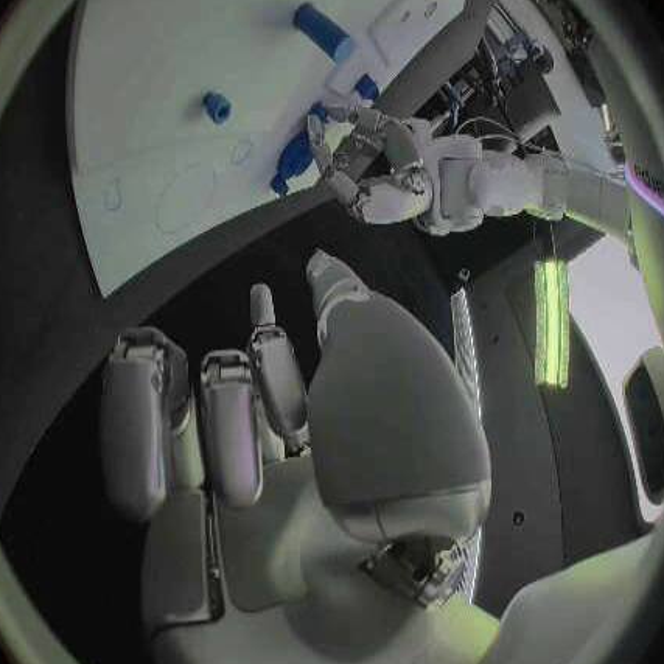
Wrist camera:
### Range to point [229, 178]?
0.171m

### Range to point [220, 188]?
0.171m

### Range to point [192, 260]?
0.249m

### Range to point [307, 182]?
0.361m

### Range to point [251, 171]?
0.193m

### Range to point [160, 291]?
0.220m

